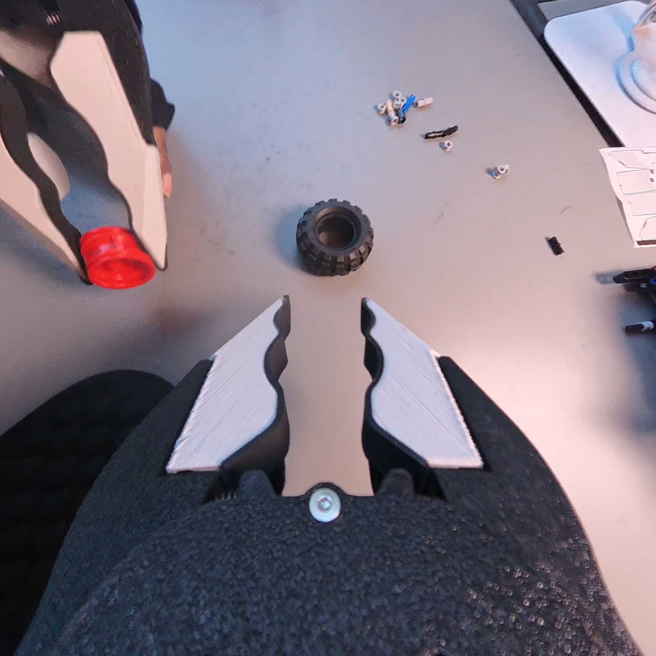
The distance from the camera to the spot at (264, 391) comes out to 81 mm.
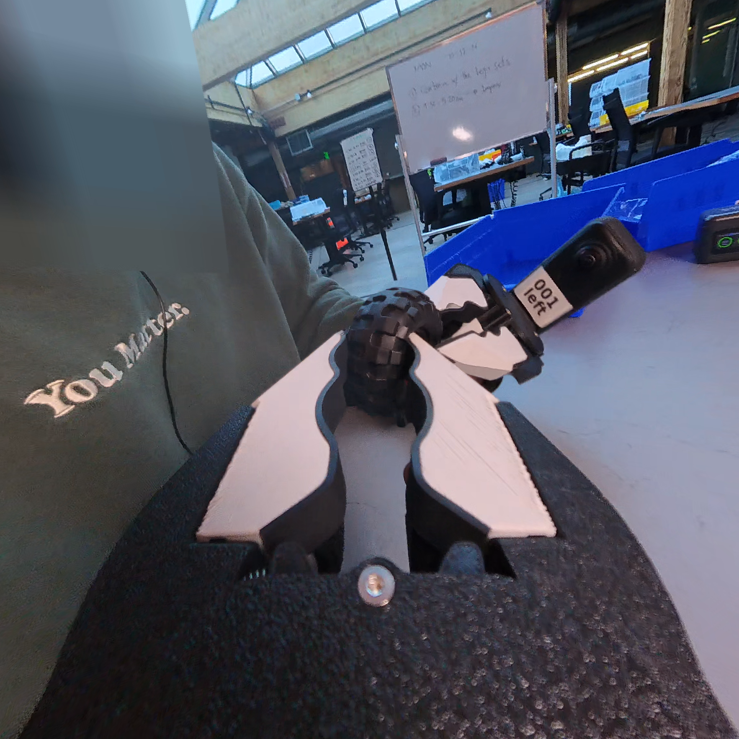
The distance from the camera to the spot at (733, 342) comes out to 290 mm.
